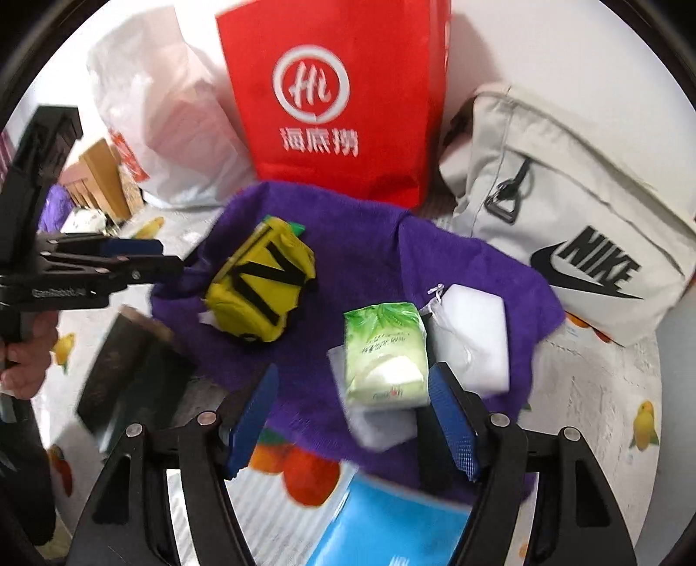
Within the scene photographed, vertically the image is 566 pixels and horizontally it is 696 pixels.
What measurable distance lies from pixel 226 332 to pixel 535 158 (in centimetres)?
31.0

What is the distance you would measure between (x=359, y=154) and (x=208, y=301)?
0.663ft

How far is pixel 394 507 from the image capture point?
0.343 ft

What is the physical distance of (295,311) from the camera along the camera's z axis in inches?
9.21

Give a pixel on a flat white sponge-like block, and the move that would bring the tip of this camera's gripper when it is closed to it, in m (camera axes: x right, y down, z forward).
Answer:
(474, 331), offset (0.087, -0.011, 0.051)

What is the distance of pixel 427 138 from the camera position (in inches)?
8.73

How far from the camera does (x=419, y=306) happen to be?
8.79 inches

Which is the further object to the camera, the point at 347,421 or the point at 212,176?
the point at 212,176

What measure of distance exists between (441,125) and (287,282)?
0.25m

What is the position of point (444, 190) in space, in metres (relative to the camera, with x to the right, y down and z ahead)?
(0.125, -0.145, 0.335)

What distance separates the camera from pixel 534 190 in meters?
0.18

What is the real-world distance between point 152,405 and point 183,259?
6.09 inches

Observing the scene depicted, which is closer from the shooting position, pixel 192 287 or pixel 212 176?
pixel 192 287

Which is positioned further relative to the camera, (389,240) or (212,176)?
(212,176)

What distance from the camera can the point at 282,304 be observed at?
0.715ft

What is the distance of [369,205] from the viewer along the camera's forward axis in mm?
259

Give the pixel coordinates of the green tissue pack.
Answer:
(385,353)

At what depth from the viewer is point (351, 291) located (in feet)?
0.79

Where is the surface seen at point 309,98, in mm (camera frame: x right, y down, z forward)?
(-44, -197, 212)
